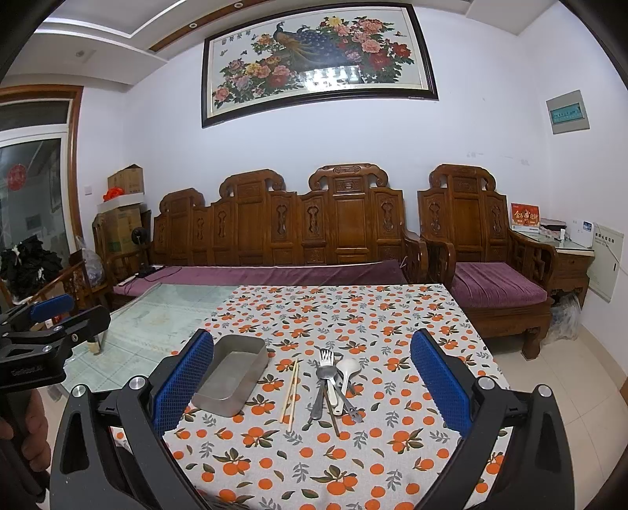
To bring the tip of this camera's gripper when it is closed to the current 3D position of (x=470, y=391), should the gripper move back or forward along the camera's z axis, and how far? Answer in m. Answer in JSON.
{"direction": "back", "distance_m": 0.066}

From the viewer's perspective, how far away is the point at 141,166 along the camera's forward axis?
1825mm

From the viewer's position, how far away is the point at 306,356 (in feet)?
1.81

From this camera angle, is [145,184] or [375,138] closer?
[375,138]

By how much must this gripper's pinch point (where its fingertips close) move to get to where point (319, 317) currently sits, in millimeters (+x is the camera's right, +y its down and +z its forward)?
(20, 124, 591)

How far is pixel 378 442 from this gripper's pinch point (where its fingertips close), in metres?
0.33

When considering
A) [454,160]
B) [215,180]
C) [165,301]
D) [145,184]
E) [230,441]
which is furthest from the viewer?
[145,184]

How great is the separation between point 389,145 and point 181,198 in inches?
66.09

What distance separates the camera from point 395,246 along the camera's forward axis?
4.812 feet

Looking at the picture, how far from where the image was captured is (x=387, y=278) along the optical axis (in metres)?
1.24

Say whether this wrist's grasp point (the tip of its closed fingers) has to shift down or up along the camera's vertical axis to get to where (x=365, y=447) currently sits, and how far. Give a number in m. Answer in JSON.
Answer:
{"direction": "down", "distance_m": 0.256}

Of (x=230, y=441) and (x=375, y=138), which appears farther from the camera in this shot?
(x=375, y=138)

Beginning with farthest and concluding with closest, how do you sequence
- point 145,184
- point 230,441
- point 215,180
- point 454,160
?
point 145,184
point 215,180
point 454,160
point 230,441

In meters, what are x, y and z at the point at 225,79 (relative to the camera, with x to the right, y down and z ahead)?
(-0.708, -1.506, 1.435)

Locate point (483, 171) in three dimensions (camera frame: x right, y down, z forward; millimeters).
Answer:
(1178, -644, 1264)

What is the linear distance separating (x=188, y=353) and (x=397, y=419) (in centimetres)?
40.0

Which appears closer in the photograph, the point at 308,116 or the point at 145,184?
the point at 308,116

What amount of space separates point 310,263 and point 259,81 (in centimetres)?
144.0

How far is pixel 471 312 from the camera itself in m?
0.88

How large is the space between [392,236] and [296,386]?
1229 mm

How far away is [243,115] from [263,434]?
1903mm

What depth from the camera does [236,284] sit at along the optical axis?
1336mm

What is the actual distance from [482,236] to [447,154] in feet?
1.97

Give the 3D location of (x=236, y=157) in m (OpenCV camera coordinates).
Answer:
(-0.576, -0.810, 1.637)

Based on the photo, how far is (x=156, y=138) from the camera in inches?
67.46

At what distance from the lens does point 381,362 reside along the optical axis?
1.646ft

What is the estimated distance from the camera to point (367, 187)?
1.49 m
